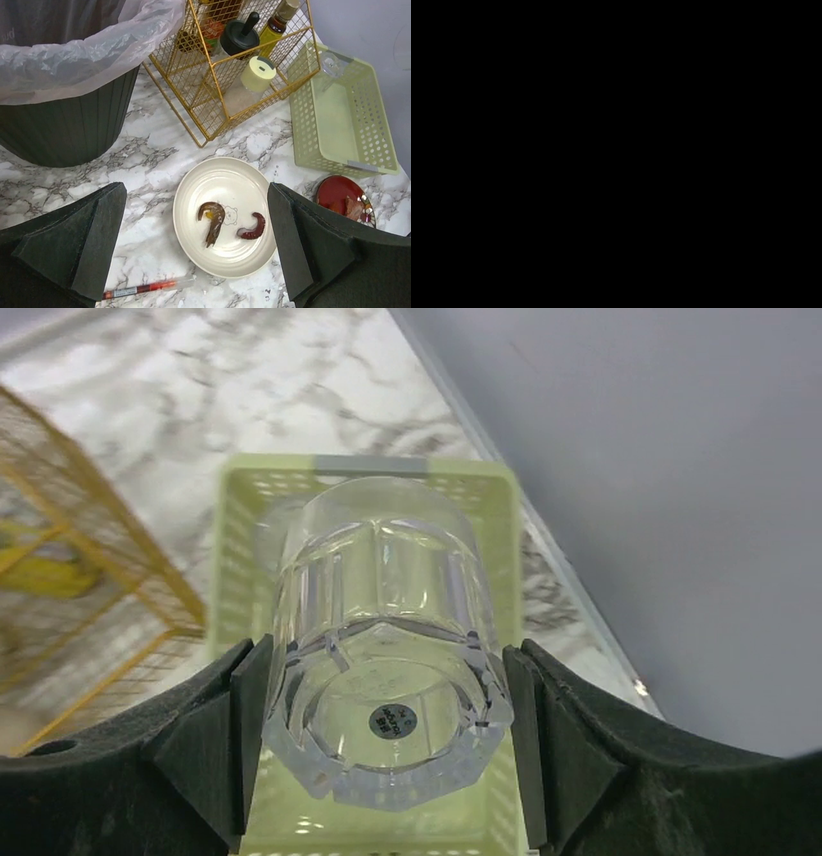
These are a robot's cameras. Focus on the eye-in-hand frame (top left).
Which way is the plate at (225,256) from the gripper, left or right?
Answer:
From what I can see, right.
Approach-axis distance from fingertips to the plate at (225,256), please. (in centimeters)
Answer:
Close to 5.9 cm.
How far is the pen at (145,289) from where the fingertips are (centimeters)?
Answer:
The fingertips are 27.6 cm from the pen at (145,289).
